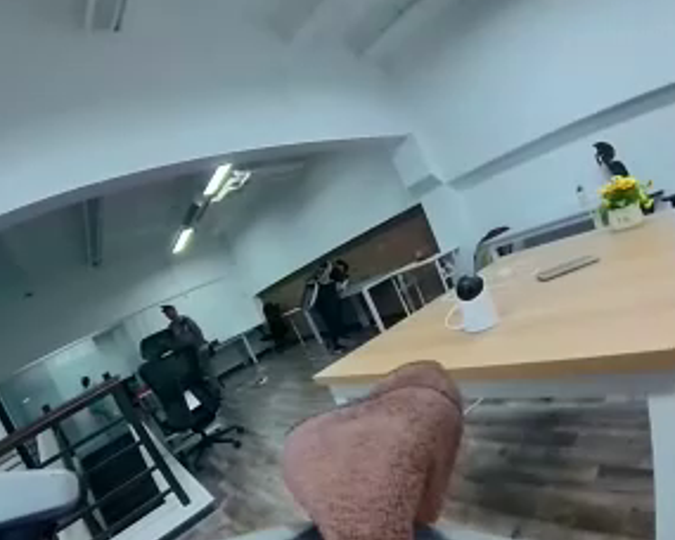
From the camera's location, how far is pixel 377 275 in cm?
491.7

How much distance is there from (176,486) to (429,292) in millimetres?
3634

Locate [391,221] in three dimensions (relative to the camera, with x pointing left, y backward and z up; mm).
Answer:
(-698, -4660, 640)

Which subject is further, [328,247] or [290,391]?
[328,247]

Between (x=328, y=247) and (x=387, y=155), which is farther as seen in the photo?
(x=328, y=247)

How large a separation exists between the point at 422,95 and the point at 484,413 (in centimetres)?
345.6

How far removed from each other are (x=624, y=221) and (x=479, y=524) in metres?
1.151

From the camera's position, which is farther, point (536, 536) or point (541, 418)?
point (541, 418)

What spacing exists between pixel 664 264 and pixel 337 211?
4.919 metres

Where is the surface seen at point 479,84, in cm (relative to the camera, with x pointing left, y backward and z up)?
(-135.4, -332.1, 189.9)

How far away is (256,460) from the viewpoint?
90.58 inches

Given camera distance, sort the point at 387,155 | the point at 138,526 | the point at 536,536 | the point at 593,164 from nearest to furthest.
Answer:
1. the point at 536,536
2. the point at 138,526
3. the point at 593,164
4. the point at 387,155

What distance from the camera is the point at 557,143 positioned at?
2.967 metres

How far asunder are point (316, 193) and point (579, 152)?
3.662 m

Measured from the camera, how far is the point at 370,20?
3496mm

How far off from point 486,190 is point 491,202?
137 millimetres

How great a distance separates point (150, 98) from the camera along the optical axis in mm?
2379

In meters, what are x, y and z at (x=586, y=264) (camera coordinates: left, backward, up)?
(-0.622, -0.787, 0.038)

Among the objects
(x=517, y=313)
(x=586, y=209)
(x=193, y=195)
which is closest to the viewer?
(x=517, y=313)

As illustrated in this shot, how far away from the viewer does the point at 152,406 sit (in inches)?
117.35

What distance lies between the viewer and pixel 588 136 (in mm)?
2745

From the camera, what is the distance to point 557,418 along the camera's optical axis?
1319mm

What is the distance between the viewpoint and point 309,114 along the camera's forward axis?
3180 mm
